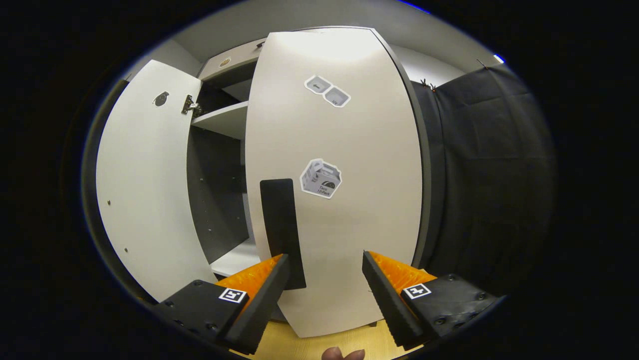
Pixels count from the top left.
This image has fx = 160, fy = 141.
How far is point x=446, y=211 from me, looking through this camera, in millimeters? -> 817 mm.
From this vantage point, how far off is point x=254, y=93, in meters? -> 0.207 m.
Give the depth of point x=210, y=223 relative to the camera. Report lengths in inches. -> 14.1 in.
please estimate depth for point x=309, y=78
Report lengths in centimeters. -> 21.0 cm.
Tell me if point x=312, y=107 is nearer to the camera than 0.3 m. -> Yep.
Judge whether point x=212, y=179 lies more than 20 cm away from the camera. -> Yep.
